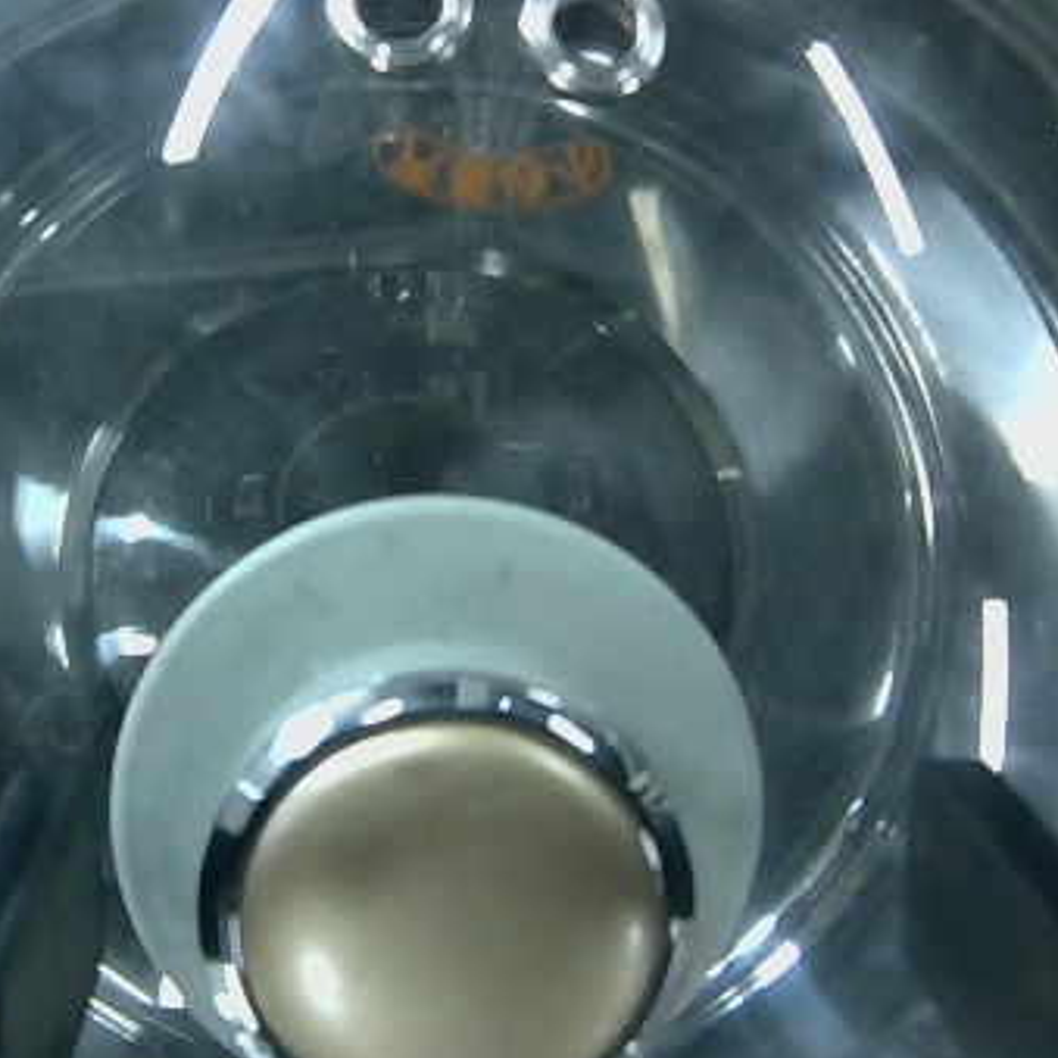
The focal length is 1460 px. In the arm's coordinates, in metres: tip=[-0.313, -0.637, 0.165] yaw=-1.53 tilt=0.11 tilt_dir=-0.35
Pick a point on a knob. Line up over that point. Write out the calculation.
Knob: pixel (450, 922)
Going straight down, the gripper lands at: (498, 820)
Gap right in the picture: about -0.007 m
Gap up in the picture: about 0.002 m
Picture right, in the arm's axes = (cos(yaw), sin(yaw)) = (cos(-1.53), sin(-1.53)) = (0.041, -0.999)
Picture up, in the arm's axes = (-sin(yaw), cos(yaw)) = (0.999, 0.041)
Move = gap right * picture right + gap up * picture up = -0.007 * (0.041, -0.999) + 0.002 * (0.999, 0.041) = (0.002, 0.007) m
Target = tip + move = (-0.313, -0.637) + (0.002, 0.007) = (-0.311, -0.630) m
Length of the move = sqrt(0.002^2 + 0.007^2) = 0.007 m
Lined up to begin with (within 0.02 m)? 0.007 < 0.02, so yes
